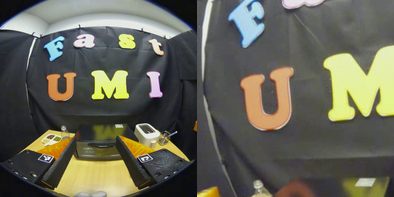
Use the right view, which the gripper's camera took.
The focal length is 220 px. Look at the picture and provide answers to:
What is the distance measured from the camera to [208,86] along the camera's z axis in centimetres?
135.8

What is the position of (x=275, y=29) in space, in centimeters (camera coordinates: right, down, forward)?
(-13.0, -39.3, 108.9)

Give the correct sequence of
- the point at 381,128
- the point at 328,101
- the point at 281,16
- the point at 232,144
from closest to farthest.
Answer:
the point at 381,128 → the point at 328,101 → the point at 281,16 → the point at 232,144

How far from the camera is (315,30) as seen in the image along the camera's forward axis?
97.4cm

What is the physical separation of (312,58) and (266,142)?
0.511 metres

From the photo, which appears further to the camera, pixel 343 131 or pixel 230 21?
pixel 230 21

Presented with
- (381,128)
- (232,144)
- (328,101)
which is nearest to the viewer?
(381,128)

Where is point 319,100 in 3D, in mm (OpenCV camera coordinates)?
(103, 11, 945)

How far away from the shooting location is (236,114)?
122.5cm

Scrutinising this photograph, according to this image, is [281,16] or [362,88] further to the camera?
[281,16]

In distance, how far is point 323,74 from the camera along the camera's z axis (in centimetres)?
94.4

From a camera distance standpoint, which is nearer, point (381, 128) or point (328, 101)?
point (381, 128)

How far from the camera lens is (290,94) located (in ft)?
3.377

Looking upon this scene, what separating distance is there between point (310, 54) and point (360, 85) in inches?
11.39

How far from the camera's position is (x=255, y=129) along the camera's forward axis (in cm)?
114.9

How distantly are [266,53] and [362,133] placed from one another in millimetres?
656

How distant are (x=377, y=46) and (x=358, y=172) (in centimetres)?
58.8

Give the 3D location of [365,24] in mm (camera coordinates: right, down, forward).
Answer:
(264, -358, 851)

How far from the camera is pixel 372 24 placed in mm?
834

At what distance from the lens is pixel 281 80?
1.058 meters

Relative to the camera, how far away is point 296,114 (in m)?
1.007

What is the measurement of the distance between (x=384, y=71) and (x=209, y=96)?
1070 millimetres

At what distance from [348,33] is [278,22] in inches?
15.54
